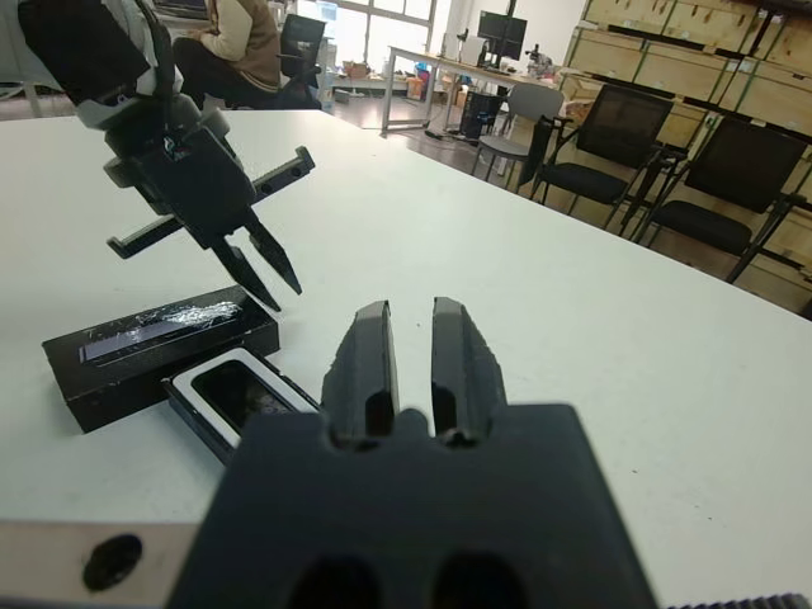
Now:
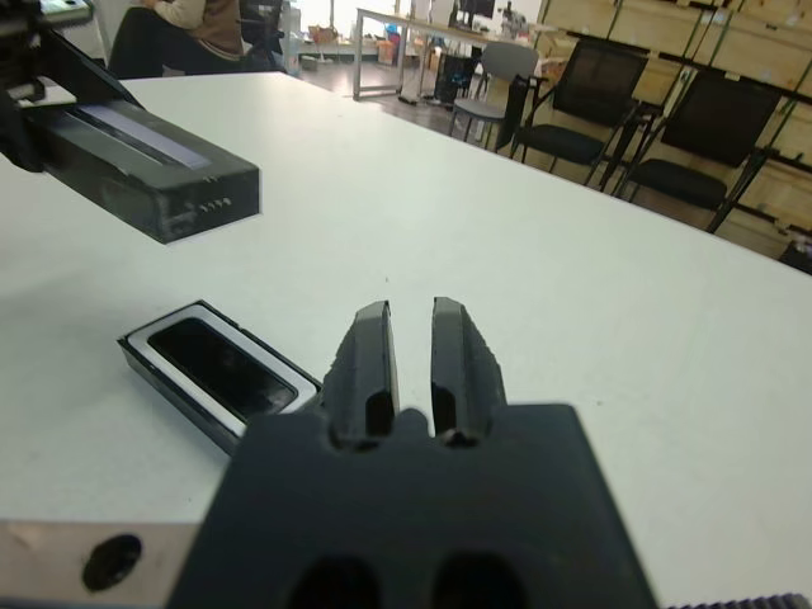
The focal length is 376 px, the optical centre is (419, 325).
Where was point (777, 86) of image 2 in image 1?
[804, 134]
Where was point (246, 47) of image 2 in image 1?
[284, 80]
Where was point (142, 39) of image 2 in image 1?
[188, 68]
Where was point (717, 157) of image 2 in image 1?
[742, 202]
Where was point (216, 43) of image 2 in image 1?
[256, 75]
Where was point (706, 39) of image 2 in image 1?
[731, 86]
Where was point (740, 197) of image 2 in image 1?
[765, 242]
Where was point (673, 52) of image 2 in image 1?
[698, 97]
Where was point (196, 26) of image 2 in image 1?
[238, 58]
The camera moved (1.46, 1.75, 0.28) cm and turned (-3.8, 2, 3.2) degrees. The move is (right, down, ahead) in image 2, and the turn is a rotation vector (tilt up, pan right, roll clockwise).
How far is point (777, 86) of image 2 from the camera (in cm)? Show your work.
Match in image 1: (804, 134)
Lens distortion: too large to triangulate
Estimated depth ~ 229.9 cm
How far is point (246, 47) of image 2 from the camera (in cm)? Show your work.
Match in image 1: (284, 80)
Lens distortion: small
Without the rotation = (284, 80) rotated by (3.8, -2, -3.2) degrees = (247, 48)
Parallax in x = 247 - 246 = 1 px, too small to triangulate
Estimated depth ~ 273.3 cm
